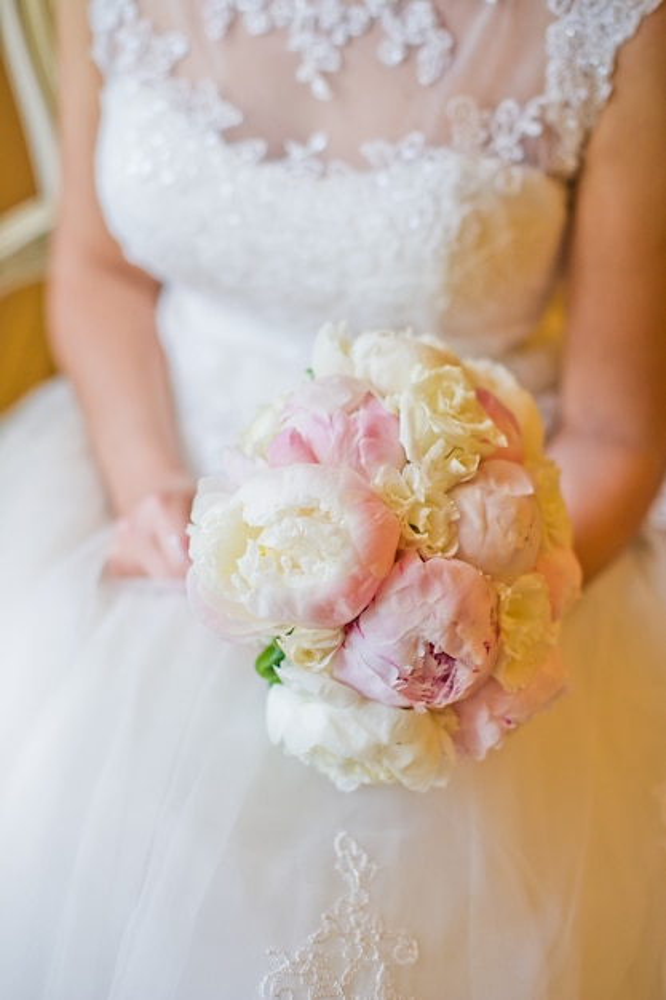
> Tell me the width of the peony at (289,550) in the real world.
10.5cm.
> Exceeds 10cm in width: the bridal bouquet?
Yes.
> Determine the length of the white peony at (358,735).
10.2cm.
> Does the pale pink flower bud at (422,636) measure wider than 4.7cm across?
Yes.
